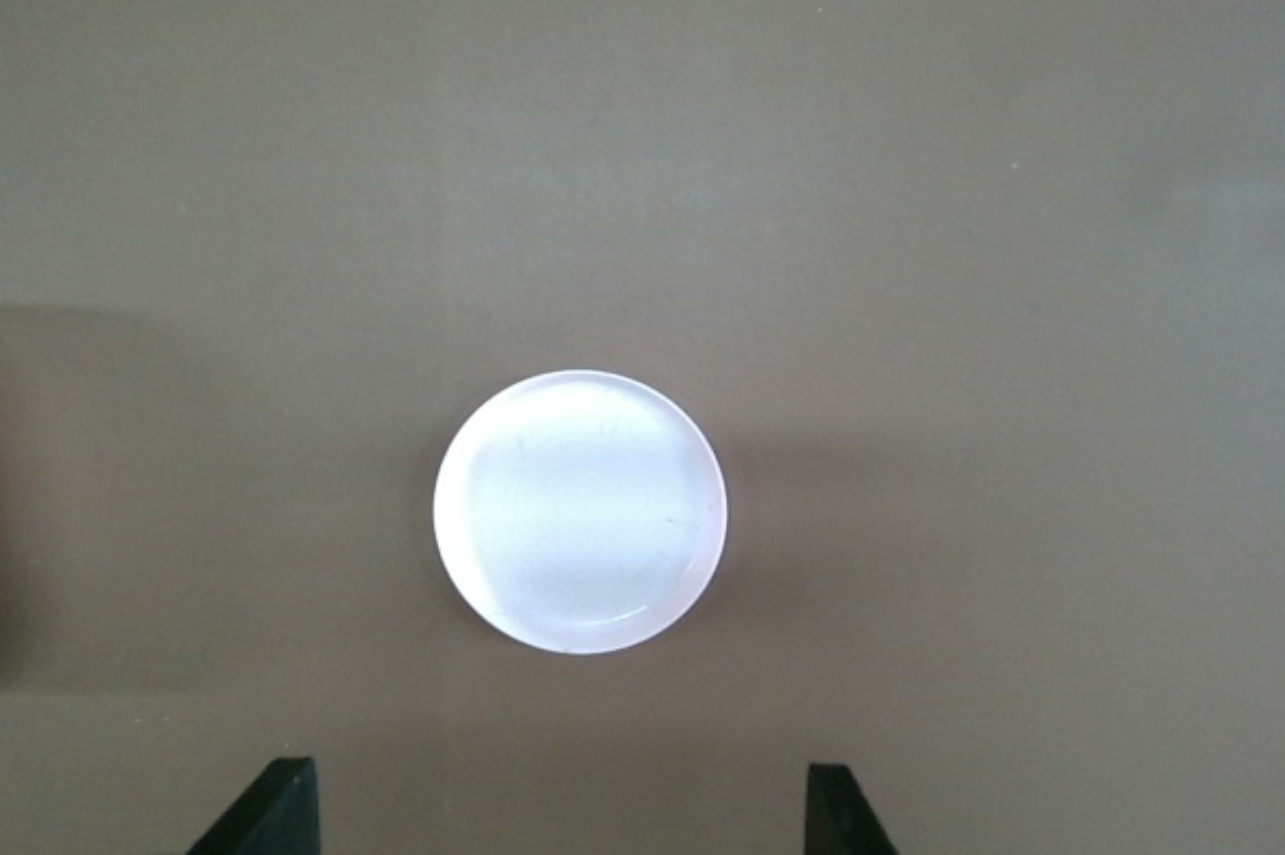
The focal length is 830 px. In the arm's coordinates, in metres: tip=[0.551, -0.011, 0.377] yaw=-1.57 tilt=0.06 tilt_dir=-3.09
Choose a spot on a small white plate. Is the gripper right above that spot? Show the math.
Small white plate: pixel (581, 488)
Where the gripper would land: (601, 469)
Error right in the image ~ -0.014 m
Error up in the image ~ -0.012 m
Image right, in the arm's axes = (cos(yaw), sin(yaw)) = (cos(-1.57), sin(-1.57)) = (0.001, -1.000)
Image up, in the arm's axes = (-sin(yaw), cos(yaw)) = (1.000, 0.001)
Move = error right * image right + error up * image up = -0.014 * (0.001, -1.000) + (-0.012) * (1.000, 0.001) = (-0.012, 0.014) m
Target = tip + move = (0.551, -0.011) + (-0.012, 0.014) = (0.539, 0.003) m
Length of the move = sqrt((-0.012)**2 + 0.014**2) = 0.018 m
Lined up (within 0.02 m)? 0.018 < 0.02, so yes
